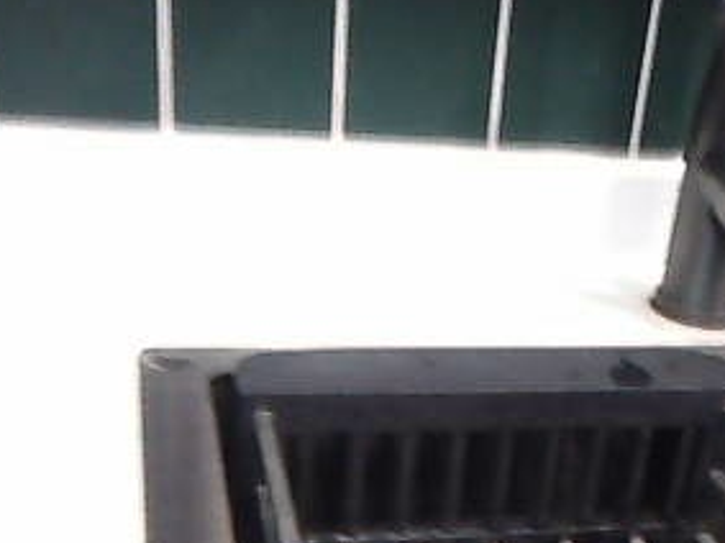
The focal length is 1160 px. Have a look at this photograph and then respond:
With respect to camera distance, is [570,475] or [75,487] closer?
[75,487]

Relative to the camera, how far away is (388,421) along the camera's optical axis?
442mm

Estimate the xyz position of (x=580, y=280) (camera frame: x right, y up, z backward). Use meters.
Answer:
(0.111, -0.004, -0.590)

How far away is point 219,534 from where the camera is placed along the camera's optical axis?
34.3 cm

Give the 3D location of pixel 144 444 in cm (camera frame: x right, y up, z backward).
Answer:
(-7.1, -5.7, -39.1)

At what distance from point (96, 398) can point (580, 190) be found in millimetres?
275

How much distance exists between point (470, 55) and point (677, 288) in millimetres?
148

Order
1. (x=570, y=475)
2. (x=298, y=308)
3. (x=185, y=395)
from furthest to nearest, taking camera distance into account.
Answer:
(x=298, y=308) > (x=570, y=475) > (x=185, y=395)

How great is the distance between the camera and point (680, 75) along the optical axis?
586mm

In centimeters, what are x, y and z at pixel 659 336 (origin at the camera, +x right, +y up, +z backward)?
(13.7, -2.9, -52.7)

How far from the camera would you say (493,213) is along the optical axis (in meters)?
0.589

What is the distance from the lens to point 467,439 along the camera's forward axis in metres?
0.452

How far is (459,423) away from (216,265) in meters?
0.175

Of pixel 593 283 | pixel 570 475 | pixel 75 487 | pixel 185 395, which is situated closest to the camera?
pixel 75 487

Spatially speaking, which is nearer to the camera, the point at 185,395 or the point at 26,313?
the point at 185,395

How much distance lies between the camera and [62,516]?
0.355m

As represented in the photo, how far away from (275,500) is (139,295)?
6.99 inches

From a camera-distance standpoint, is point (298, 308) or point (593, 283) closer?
point (298, 308)

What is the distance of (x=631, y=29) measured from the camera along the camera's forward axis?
22.59 inches

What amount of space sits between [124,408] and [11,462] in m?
0.051

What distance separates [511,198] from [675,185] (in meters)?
0.088

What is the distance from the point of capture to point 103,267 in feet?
1.835

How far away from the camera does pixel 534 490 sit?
0.468 m
